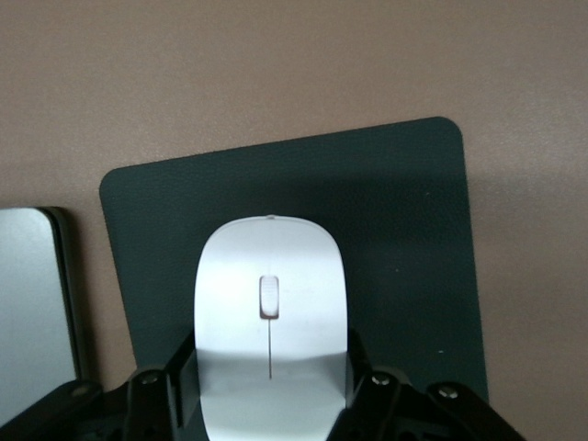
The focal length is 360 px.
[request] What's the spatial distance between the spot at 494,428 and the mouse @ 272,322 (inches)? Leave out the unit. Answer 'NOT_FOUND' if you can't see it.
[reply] 2.8
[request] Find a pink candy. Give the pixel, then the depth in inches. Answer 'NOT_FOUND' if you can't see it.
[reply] NOT_FOUND
